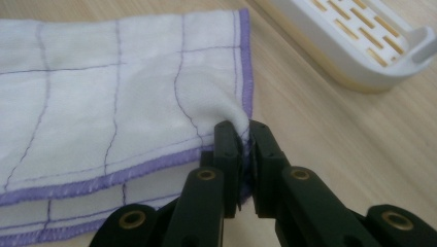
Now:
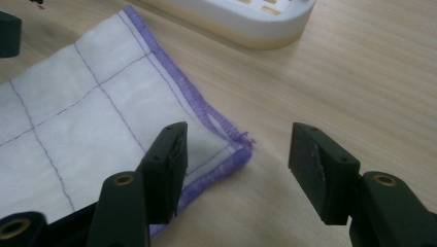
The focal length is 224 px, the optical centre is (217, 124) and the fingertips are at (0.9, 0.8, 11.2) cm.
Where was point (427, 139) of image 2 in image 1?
out of view
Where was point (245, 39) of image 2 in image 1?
[339, 75]
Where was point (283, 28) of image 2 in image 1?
[383, 80]
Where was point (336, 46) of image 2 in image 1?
[422, 111]
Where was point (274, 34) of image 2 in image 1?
[371, 82]
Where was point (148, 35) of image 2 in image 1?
[246, 31]
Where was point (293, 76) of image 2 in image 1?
[370, 126]
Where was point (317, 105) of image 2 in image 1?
[383, 162]
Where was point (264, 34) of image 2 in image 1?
[360, 77]
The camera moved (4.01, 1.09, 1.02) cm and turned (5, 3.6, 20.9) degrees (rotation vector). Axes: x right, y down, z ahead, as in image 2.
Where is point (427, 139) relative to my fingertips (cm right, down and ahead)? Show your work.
Same point in image 1: out of view, so can't triangulate
Depth by eye ≈ 12.9 cm
Right of the camera = (x − centre x) × depth ÷ focal length = (427 − 217) × 12.9 ÷ 224 = 12.1 cm
Down from the camera = (y − centre y) × depth ÷ focal length = (139 − 124) × 12.9 ÷ 224 = 0.9 cm
Offset = (right, down, depth) − fingertips = (12.1, 0.9, 12.9) − (0.9, 0.8, 11.2) = (11.2, 0.1, 1.7) cm
Between the fingers? no
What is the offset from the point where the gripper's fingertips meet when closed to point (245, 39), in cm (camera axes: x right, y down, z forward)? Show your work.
Same point in image 1: (339, 75)
Lens distortion: small
Without the rotation = (339, 75) rotated by (-5, -3.6, -20.9) degrees = (299, 60)
Shift in x = 299 − 245 = 54 px
Pixels from centre = 299 − 217 = 82 px
Depth = (focal length × move right − pixels from centre × move ahead) ÷ shift = (224 × 4.01 − 82 × 1.02) ÷ 54 = (898.24 − 83.64) ÷ 54 = 814.6 ÷ 54 = 15.1 cm
Right of the camera = (x − centre x) × depth ÷ focal length = (245 − 217) × 15.1 ÷ 224 = 1.9 cm
Down from the camera = (y − centre y) × depth ÷ focal length = (39 − 124) × 15.1 ÷ 224 = -5.7 cm
Offset = (right, down, depth) − fingertips = (1.9, -5.7, 15.1) − (0.9, 0.8, 11.2) = (1.0, -6.5, 3.9) cm
Between the fingers? no
